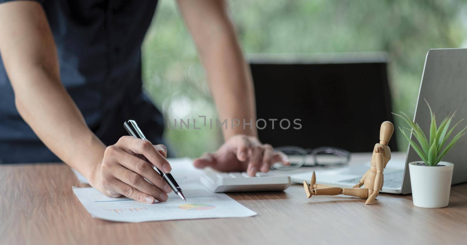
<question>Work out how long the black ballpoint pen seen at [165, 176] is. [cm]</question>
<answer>I'd say 15.2cm.</answer>
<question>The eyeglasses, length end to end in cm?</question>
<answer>It's 16.7cm long.</answer>
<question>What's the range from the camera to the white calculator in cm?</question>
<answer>Its depth is about 104.2cm.</answer>
